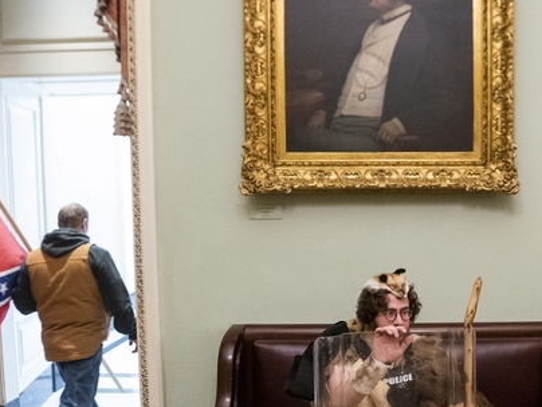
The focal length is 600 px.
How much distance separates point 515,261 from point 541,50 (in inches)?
42.1

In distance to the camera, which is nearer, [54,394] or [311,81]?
[311,81]

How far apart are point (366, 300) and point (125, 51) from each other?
1.80 m

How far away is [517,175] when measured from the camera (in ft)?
9.35

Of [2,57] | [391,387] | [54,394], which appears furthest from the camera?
[54,394]

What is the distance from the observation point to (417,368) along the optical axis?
210 cm

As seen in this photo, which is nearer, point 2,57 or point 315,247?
point 315,247

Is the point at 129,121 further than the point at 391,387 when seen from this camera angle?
Yes

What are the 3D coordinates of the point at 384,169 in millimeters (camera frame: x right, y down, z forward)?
(576, -165, 2950)

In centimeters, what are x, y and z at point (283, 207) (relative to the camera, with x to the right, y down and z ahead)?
(9, 2, 313)

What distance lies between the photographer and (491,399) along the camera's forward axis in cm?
273

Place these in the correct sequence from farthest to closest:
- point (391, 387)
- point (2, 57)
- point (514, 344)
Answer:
point (2, 57) → point (514, 344) → point (391, 387)

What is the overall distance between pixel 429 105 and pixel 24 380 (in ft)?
12.1

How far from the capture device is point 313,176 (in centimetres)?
301

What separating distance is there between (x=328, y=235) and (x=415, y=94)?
2.73 feet

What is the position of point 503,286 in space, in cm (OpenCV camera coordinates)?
(120, 43, 293)

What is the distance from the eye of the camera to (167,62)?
3.21 m

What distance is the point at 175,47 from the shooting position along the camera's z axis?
3201 mm

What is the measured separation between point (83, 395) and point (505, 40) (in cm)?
299

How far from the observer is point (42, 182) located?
5.27m

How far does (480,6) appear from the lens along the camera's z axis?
2848 mm

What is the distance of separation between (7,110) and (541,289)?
376cm

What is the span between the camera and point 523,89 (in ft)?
9.44
